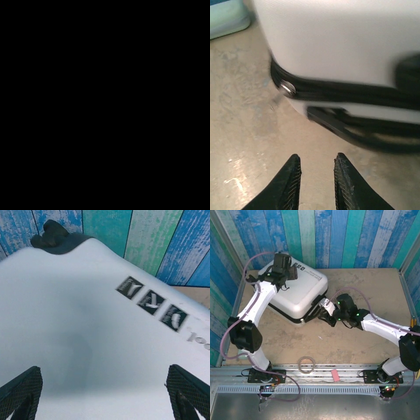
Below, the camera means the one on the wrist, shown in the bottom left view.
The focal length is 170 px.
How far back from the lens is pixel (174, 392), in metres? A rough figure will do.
0.09 m, roughly.

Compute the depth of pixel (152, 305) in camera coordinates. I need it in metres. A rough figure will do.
I'd estimate 0.18 m.

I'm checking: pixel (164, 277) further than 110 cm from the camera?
No

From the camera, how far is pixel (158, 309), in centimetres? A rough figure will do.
Depth: 18 cm.

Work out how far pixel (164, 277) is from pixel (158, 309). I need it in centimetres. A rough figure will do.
I'd say 32 cm.

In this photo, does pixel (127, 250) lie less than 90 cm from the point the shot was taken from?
Yes

